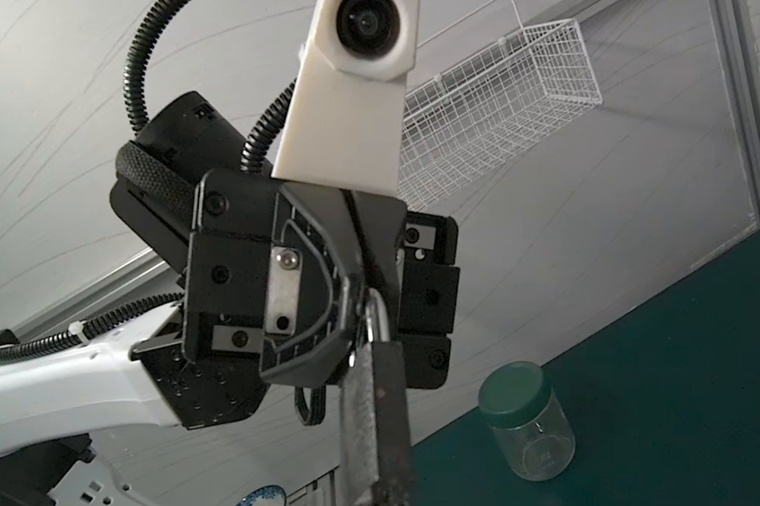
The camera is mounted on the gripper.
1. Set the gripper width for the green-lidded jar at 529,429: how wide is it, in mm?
around 82 mm
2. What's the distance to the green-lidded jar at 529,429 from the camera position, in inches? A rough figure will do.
around 23 in
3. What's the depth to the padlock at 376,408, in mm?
around 104 mm
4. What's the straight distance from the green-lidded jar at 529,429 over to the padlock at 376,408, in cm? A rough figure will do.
around 51 cm
